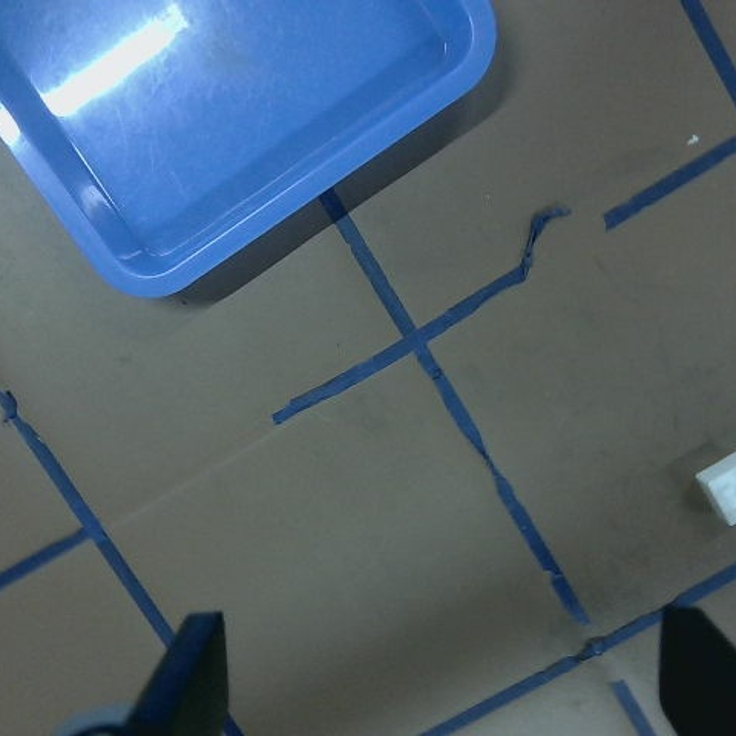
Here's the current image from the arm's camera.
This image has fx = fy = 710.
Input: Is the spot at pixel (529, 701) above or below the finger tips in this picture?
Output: below
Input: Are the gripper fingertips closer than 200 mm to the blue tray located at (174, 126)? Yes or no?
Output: no
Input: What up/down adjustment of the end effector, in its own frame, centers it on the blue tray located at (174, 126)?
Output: up 172 mm
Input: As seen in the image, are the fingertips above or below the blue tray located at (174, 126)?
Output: below
